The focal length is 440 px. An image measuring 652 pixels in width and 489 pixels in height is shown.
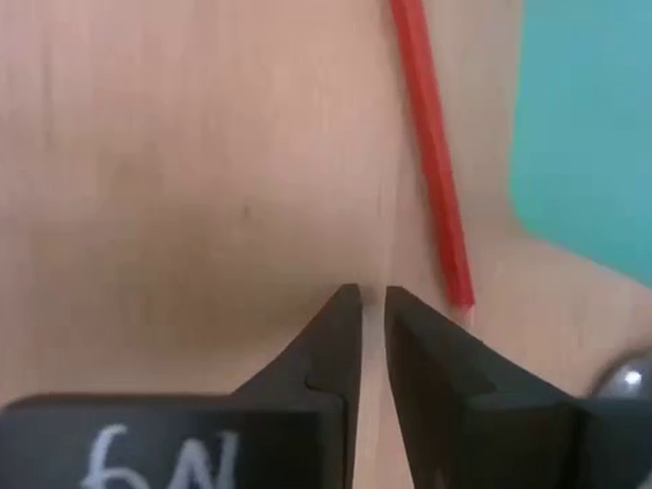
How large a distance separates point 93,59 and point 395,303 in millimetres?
78

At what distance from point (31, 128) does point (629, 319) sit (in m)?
0.177

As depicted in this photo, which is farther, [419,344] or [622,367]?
[622,367]

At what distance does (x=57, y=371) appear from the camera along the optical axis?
91 mm

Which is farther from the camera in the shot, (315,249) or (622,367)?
(622,367)

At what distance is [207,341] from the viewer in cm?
10.0

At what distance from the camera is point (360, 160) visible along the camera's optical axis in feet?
0.341

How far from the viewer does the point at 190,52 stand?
0.294 feet

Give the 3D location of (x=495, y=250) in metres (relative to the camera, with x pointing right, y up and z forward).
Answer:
(0.047, -0.002, 0.122)

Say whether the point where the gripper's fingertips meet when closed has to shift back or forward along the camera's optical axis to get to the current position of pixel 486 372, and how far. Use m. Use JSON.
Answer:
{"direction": "back", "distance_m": 0.044}

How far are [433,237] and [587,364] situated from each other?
7.8cm

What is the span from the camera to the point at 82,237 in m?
0.089

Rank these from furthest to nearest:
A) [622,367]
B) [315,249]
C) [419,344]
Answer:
[622,367] → [315,249] → [419,344]

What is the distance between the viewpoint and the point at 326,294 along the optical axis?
10.7cm

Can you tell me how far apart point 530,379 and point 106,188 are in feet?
0.275

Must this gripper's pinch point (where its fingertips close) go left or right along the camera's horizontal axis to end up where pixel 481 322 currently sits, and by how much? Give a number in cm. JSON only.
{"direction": "right", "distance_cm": 3.3}

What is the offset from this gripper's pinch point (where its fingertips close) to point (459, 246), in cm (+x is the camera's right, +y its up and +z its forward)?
(2.2, 1.7, 0.3)

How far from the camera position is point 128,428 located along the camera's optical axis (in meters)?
0.034

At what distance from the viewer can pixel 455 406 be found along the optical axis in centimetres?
6.2

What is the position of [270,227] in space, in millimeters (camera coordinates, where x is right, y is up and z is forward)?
(-12, 4, 100)

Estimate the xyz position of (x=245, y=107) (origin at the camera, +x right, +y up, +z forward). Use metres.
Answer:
(-0.017, 0.029, 0.095)

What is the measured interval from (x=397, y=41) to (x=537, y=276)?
0.078 m

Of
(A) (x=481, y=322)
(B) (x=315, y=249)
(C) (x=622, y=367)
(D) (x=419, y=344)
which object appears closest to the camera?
(D) (x=419, y=344)

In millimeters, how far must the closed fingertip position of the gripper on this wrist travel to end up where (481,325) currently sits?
37

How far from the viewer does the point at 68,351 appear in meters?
0.091

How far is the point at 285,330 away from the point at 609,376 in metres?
0.117
